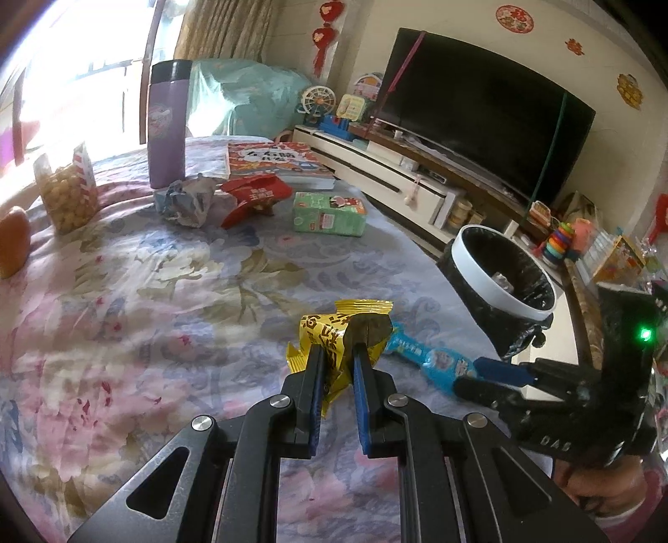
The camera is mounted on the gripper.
The estimated depth of the crumpled grey-white wrapper seen at x=183, y=203 from the camera is 0.239 m.
Comparing the red wrapper seen at x=255, y=196 and the yellow wrapper seen at x=329, y=334, the smaller distance from the camera belongs to the yellow wrapper.
The distance from the red wrapper seen at x=255, y=196 to the yellow wrapper seen at x=329, y=334 is 0.194 m.
Of the two, point x=313, y=430 and point x=285, y=303, the one nearest the camera is point x=313, y=430.
By my estimate, point x=220, y=89 is 1.208 m from the camera.
The camera sees the counter seen at x=167, y=301 at a depth of 0.177 m.
